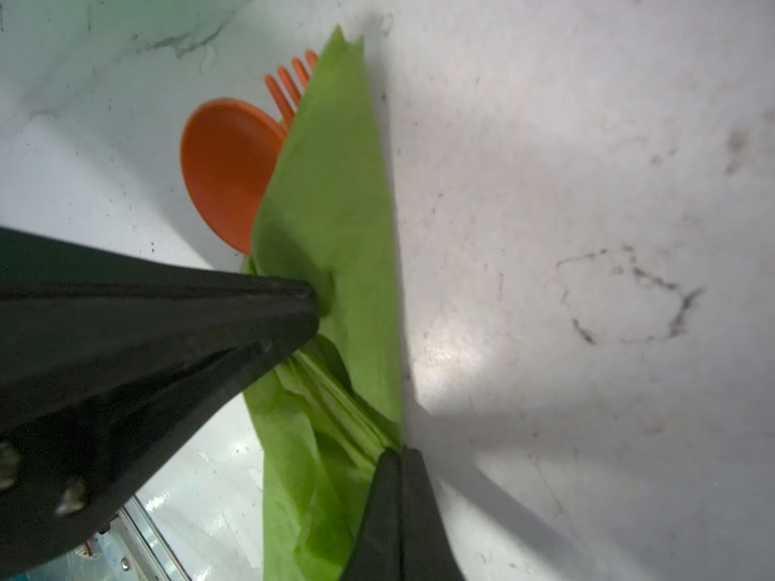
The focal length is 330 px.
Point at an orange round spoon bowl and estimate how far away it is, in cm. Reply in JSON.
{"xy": [230, 138], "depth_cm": 9.3}
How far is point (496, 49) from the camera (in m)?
0.071
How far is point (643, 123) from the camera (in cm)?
6.2
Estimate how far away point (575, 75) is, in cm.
6.5
